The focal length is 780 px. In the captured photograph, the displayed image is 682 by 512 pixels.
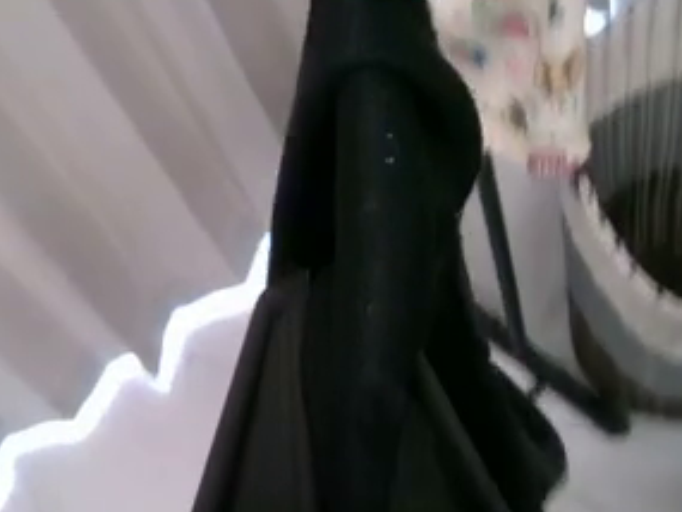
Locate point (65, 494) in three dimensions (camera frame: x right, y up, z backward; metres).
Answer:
(-0.515, -0.448, -1.389)

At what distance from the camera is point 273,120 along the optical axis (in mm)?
1493

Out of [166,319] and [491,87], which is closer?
[491,87]

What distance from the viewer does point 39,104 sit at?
1234 mm

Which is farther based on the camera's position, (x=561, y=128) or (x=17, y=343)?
(x=17, y=343)

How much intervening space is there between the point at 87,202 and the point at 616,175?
88.4 cm

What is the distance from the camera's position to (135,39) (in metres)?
1.287

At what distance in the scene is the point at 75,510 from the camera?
136.3 centimetres

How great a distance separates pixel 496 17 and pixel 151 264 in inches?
38.48

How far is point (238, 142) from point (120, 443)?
0.617 meters

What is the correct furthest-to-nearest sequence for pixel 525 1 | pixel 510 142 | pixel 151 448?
pixel 151 448, pixel 510 142, pixel 525 1

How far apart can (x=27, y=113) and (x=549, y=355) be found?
0.939 meters

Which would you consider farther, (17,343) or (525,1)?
(17,343)

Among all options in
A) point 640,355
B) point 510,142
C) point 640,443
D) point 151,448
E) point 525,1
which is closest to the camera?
point 525,1

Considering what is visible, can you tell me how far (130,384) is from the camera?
151.2cm

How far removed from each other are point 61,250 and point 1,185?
176mm

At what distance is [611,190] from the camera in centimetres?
127.9

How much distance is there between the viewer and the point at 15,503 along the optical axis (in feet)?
4.607

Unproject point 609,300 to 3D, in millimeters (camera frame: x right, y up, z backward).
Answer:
(313, -54, -953)

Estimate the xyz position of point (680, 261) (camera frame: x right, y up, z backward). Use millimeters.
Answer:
(543, -13, -1317)

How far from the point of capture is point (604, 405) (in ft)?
4.016

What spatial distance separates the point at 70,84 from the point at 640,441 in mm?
1041

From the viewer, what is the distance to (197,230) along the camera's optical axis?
1543mm
